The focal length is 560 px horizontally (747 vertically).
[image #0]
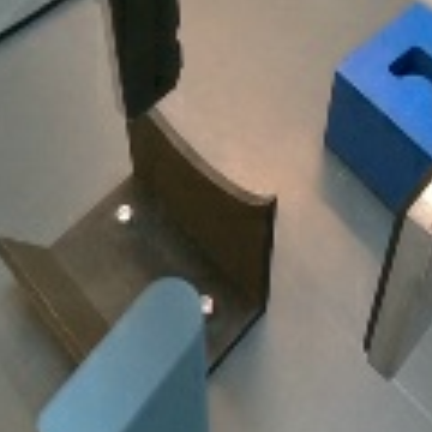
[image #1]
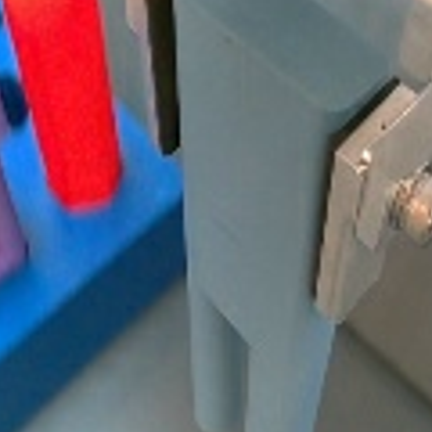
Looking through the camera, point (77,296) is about 11.2 inches away.
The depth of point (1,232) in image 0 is 14.7 inches.
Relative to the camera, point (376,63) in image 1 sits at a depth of 4.5 inches.
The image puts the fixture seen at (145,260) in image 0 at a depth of 13.8 inches.
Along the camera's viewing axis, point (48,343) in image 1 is 11.1 inches out.
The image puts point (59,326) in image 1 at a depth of 11.1 inches.
